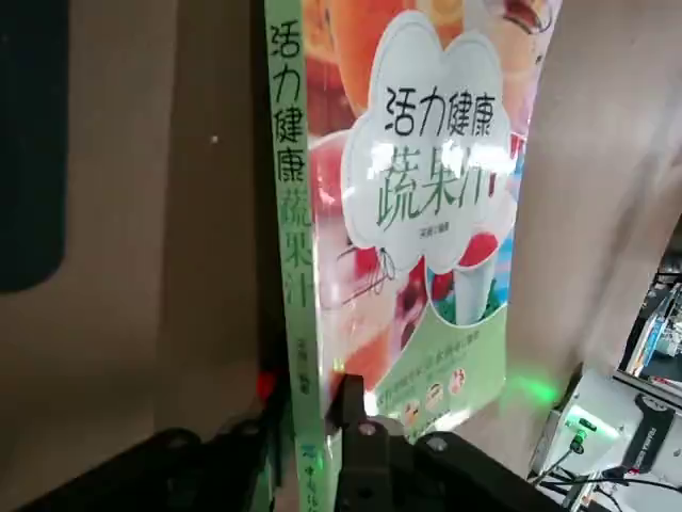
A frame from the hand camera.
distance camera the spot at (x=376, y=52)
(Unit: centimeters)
12.3 cm.
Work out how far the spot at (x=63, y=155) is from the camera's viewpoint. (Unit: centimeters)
9.5 cm.
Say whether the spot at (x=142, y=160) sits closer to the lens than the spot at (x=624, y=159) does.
Yes.
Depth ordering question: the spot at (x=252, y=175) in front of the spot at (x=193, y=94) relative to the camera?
No.
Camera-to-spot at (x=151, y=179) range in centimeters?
11.2 cm.
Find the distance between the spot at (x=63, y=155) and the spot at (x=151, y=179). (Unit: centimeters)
2.1 cm.
